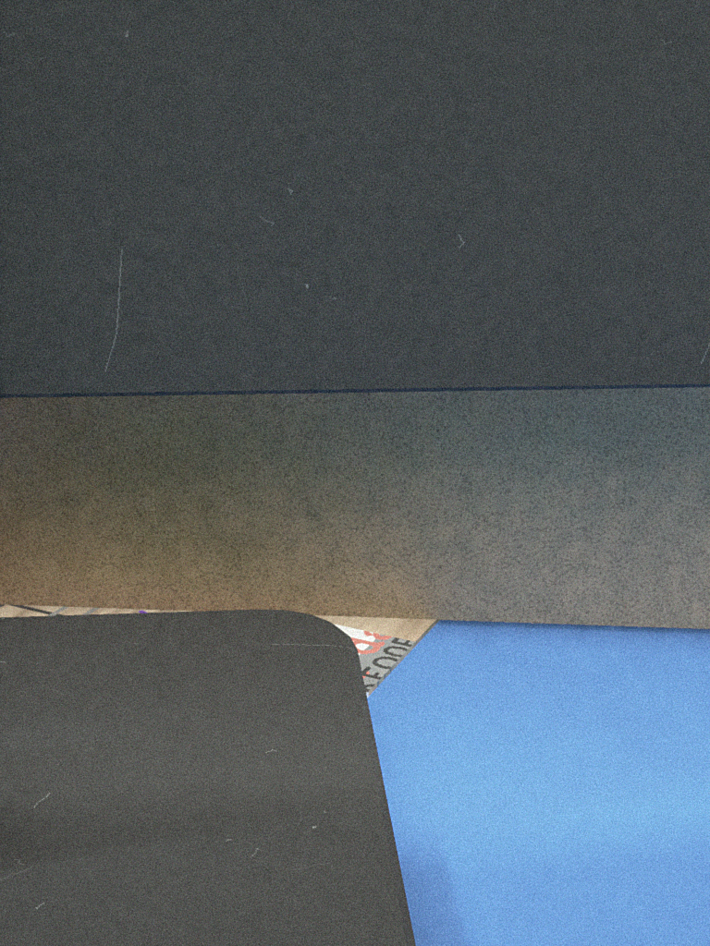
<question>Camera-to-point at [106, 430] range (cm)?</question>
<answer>32.8 cm</answer>
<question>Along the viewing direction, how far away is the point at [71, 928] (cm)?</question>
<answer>19.7 cm</answer>
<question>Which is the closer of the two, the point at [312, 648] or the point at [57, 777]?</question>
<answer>The point at [57, 777]</answer>
